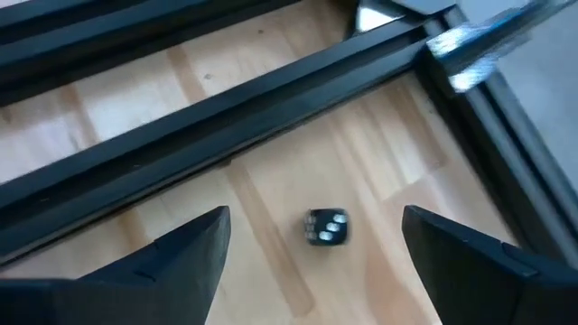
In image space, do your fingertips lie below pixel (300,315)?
no
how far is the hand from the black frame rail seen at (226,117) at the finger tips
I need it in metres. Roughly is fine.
about 0.05 metres
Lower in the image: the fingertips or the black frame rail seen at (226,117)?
the fingertips
